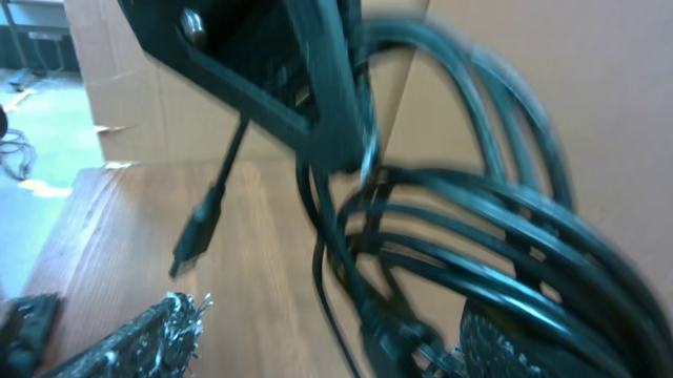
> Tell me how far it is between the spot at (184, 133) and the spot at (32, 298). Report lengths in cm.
roughly 48.5 centimetres
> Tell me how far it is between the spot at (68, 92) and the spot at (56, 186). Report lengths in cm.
roughly 162.1 centimetres
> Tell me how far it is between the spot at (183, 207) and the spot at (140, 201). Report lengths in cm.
roughly 9.8 centimetres
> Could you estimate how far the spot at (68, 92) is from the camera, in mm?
roughly 3232 millimetres
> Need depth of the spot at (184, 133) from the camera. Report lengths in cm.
roughly 88.8 centimetres
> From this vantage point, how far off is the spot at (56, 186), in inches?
roughly 84.0 inches
